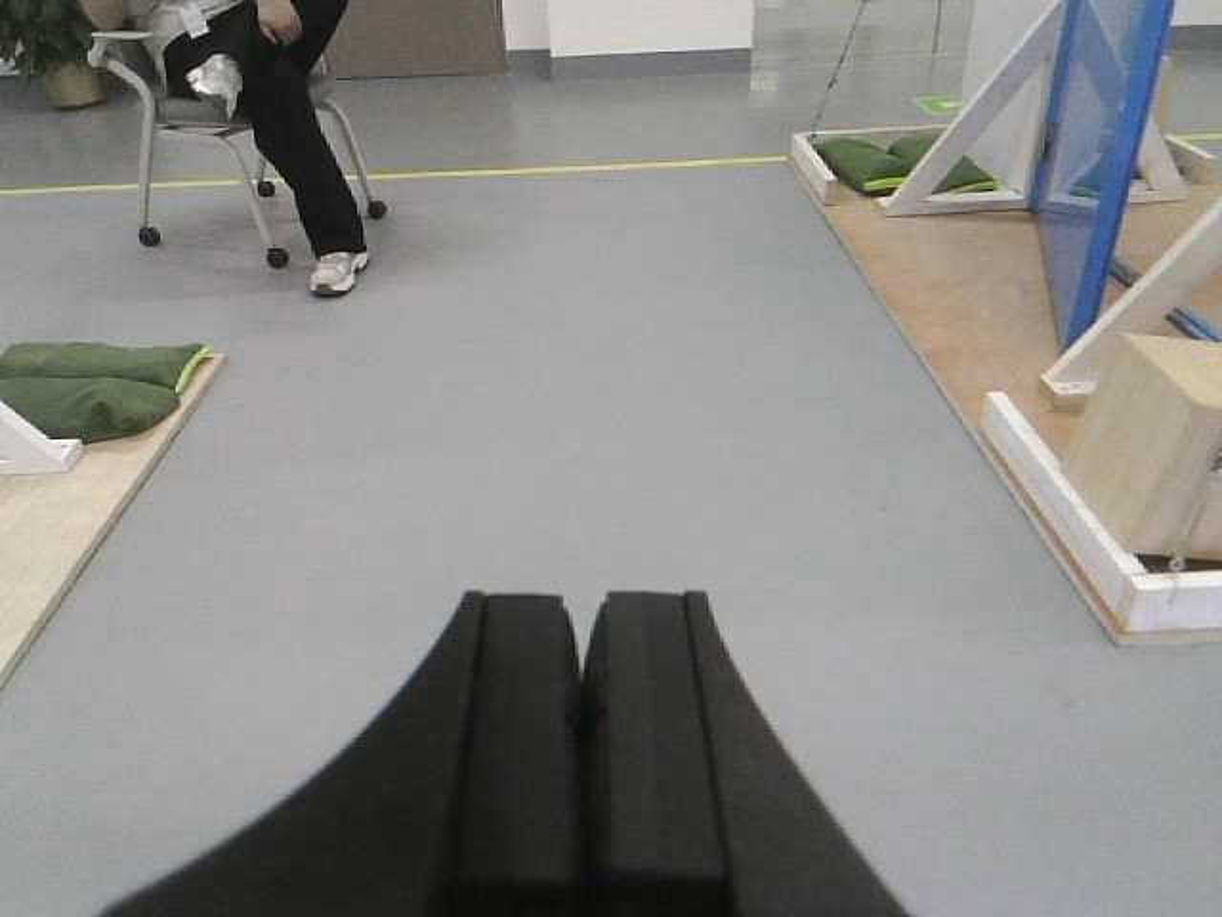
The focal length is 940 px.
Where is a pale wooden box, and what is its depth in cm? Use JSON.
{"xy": [1148, 438], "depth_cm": 130.1}
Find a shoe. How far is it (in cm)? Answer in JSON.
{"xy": [337, 268], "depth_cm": 252.1}
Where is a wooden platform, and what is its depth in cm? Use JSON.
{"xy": [58, 516], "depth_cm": 168.6}
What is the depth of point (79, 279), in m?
2.73
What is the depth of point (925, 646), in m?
1.33
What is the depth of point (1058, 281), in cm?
217.4
